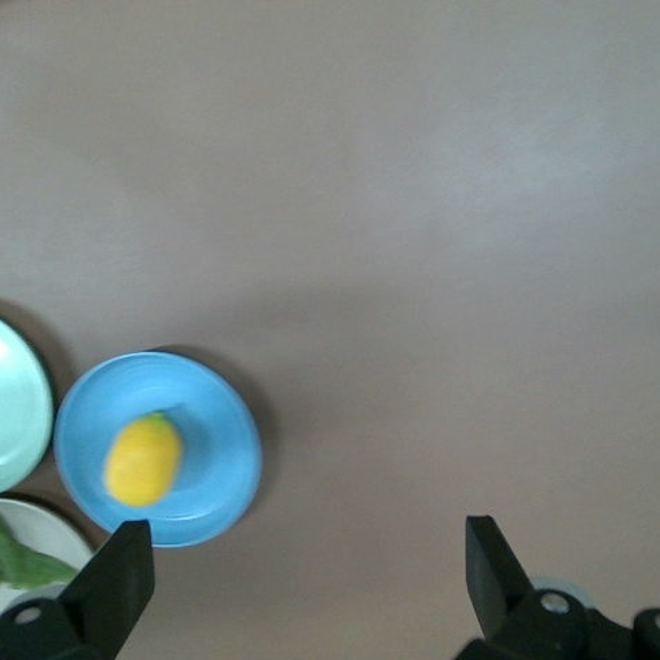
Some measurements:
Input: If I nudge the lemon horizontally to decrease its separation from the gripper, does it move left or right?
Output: Right
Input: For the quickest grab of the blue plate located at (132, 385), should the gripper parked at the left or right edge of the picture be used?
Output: Left
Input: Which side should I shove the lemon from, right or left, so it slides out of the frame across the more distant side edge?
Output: Left
